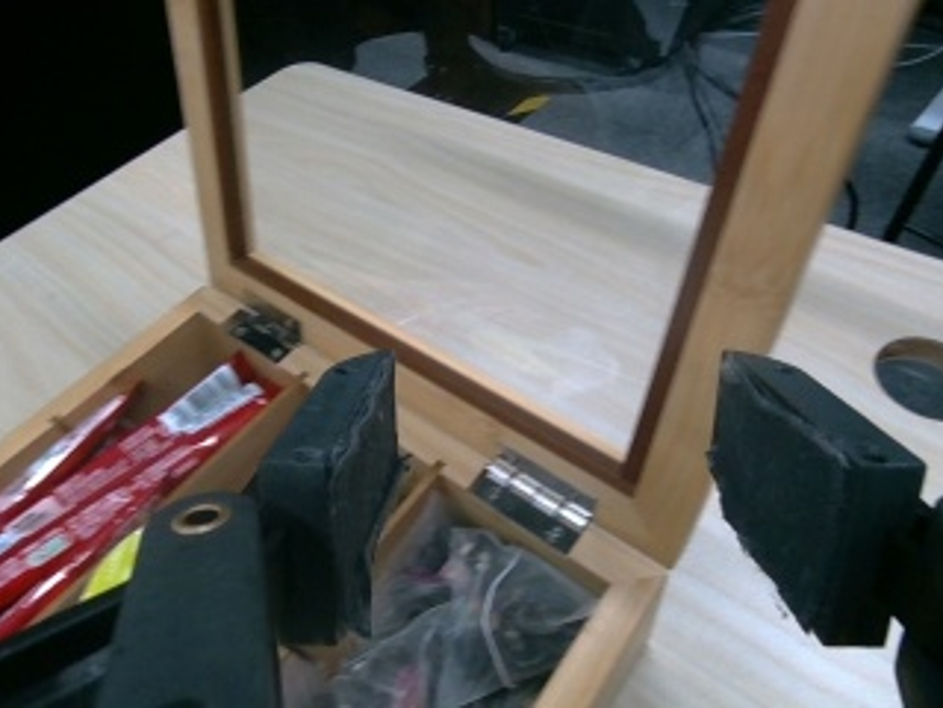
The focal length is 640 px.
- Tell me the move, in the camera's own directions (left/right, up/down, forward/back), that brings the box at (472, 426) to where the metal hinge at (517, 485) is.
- 0.015 metres right, 0.019 metres down, 0.006 metres back
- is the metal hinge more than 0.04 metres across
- no
